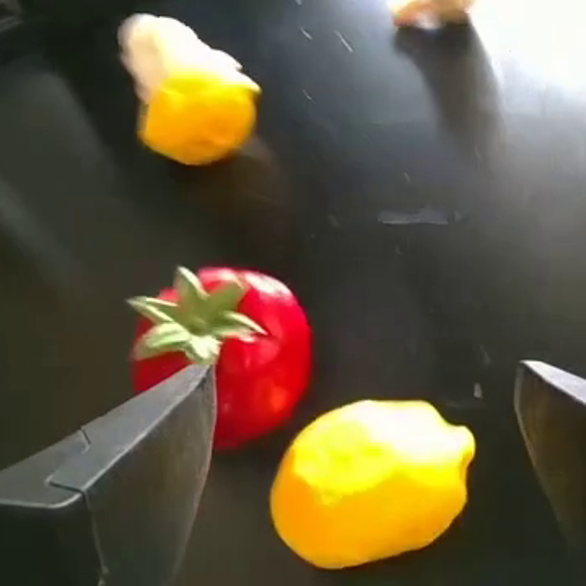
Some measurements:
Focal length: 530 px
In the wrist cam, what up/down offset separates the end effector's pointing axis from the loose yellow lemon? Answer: Down: 5 centimeters.
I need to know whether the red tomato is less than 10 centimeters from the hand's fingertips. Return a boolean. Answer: True
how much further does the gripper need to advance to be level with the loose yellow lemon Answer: 4 centimeters.
